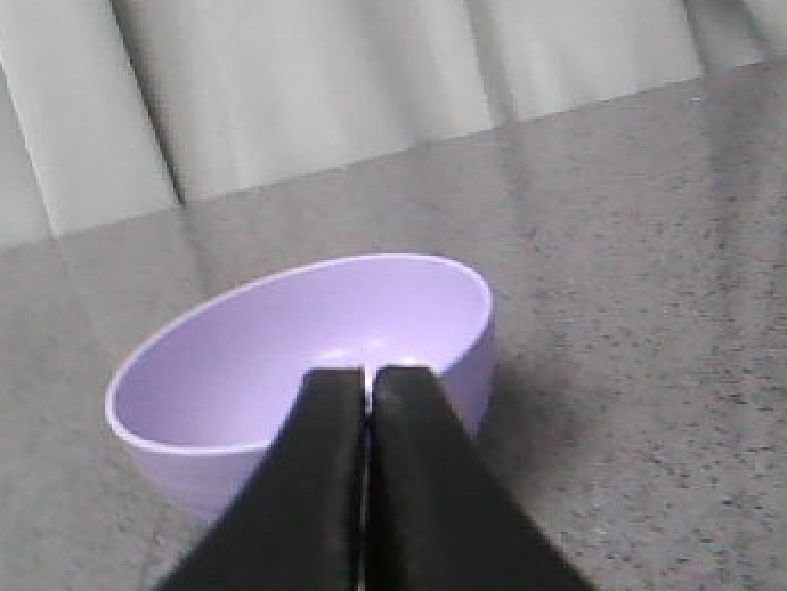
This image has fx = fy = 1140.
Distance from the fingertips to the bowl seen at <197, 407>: 30.5 centimetres.
